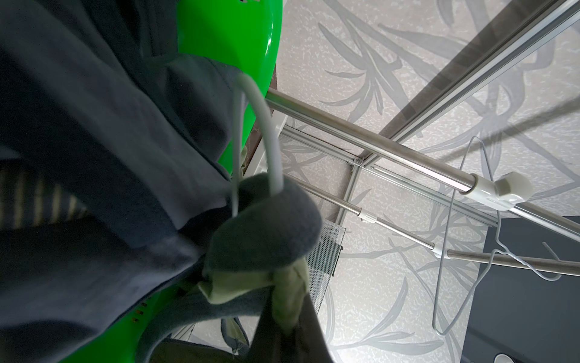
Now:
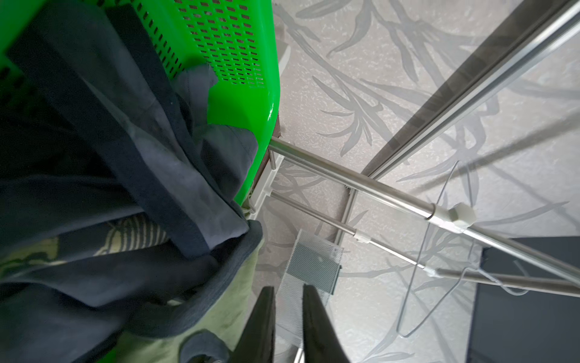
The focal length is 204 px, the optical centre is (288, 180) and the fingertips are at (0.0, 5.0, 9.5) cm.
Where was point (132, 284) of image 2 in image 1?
out of view
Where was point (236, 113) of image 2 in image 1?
[220, 46]
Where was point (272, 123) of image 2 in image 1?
[271, 63]
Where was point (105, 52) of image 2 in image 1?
out of view
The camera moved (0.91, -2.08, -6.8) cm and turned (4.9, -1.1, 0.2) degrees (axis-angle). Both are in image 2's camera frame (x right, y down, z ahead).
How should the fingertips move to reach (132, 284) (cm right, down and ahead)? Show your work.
Match in image 1: out of view, so can't triangulate
Depth by eye ≈ 12.3 cm
Right of the camera ≈ -9.5 cm
Down from the camera ≈ 5.9 cm
Offset = (right, down, depth) − fingertips = (-9.5, 5.9, 12.3) − (0.0, 5.0, 9.5) = (-9.5, 0.9, 2.8) cm
Is that point where the fingertips would close? no
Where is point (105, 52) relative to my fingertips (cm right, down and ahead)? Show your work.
Match in image 1: out of view, so can't triangulate
Depth by eye ≈ 12.5 cm
Right of the camera ≈ -11.3 cm
Down from the camera ≈ -7.4 cm
Offset = (right, down, depth) − fingertips = (-11.3, -7.4, 12.5) − (0.0, 5.0, 9.5) = (-11.3, -12.4, 3.0) cm
Is that point where the fingertips would close? no
